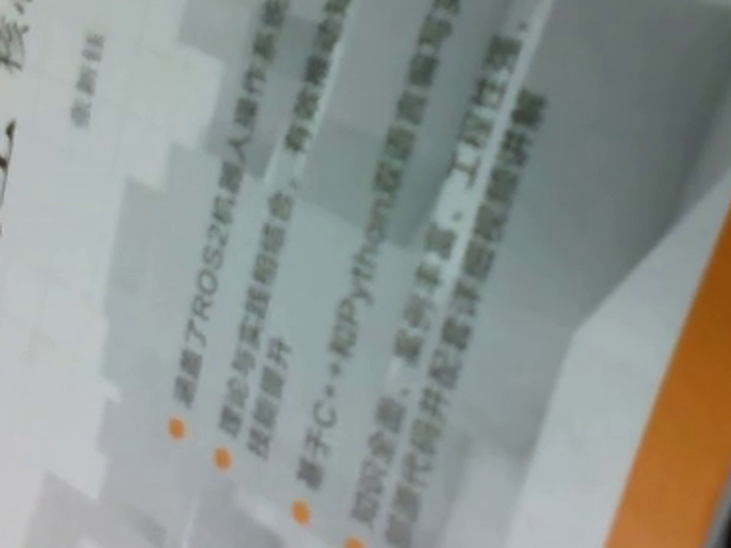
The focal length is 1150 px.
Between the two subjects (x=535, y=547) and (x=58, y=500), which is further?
(x=58, y=500)

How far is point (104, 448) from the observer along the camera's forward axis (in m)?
0.140

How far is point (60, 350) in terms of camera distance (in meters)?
0.143

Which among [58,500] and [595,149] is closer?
[595,149]

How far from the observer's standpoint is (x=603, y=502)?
0.112 m

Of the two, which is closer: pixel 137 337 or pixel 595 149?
pixel 595 149

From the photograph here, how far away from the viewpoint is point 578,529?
113 mm

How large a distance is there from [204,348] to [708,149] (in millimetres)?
59

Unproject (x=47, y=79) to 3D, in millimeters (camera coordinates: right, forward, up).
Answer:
(-39, 141, 24)

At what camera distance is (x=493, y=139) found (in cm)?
11.4

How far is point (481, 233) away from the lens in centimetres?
11.5

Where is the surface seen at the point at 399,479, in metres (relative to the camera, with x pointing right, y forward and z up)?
(0.003, 0.121, -0.021)

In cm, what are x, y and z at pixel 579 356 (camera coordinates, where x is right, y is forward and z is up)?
(2.0, 11.2, -0.8)

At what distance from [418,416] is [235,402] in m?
0.023

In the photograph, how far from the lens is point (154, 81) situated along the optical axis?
13.3cm

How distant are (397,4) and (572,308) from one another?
0.036 metres

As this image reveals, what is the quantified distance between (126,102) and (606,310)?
62 mm

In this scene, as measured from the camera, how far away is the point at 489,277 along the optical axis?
115 millimetres

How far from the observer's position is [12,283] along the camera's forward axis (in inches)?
5.75

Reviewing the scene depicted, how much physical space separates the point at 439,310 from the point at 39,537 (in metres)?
0.063
